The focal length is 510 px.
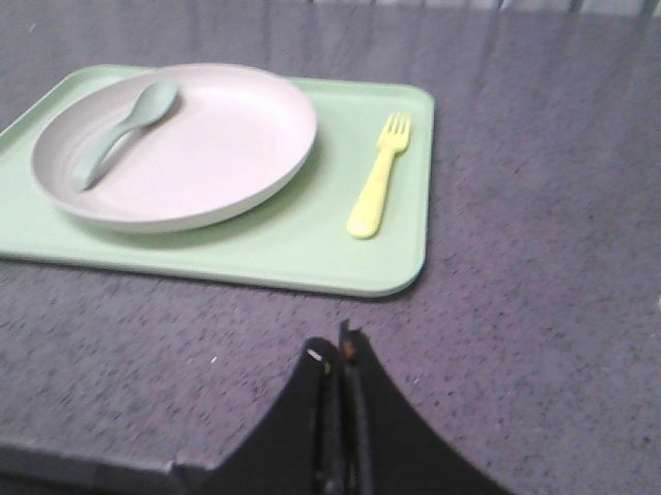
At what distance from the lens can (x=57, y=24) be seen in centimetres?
65.0

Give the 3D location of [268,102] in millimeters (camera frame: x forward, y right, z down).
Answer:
(485, -56, -127)

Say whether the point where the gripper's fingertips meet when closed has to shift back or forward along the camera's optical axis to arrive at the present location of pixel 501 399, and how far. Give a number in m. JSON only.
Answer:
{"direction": "forward", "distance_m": 0.155}

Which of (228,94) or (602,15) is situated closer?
(228,94)

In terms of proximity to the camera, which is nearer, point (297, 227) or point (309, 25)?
point (297, 227)

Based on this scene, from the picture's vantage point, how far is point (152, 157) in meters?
0.435

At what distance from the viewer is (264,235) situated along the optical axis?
1.199ft

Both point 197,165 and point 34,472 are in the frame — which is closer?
point 34,472

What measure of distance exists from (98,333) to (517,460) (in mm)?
243

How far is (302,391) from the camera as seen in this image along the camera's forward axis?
0.088 m

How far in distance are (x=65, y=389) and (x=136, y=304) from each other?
0.063 m

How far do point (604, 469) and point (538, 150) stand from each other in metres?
0.274

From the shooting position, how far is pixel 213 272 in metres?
0.327

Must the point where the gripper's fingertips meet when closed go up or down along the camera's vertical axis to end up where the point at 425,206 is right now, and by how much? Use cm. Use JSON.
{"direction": "up", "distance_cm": 5.3}

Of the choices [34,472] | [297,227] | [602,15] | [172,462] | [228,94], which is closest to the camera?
[172,462]

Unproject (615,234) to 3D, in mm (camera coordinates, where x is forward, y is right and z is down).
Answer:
(361, 203, -1)

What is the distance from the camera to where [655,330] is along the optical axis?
11.89 inches

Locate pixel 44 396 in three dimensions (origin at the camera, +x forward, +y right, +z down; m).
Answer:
(0.280, -0.154, 0.088)

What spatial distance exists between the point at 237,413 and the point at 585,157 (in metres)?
0.347

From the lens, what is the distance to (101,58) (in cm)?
58.3

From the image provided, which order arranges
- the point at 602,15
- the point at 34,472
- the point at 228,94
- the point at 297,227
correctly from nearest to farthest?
the point at 34,472 → the point at 297,227 → the point at 228,94 → the point at 602,15

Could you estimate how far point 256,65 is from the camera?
56.8 cm

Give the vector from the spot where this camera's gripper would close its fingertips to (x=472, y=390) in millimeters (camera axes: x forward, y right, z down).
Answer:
(159, 75, 52)

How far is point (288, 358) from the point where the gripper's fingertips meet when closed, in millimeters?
182

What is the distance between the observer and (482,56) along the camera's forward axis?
1.882 ft

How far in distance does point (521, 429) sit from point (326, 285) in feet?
0.435

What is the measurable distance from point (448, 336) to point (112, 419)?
0.191 m
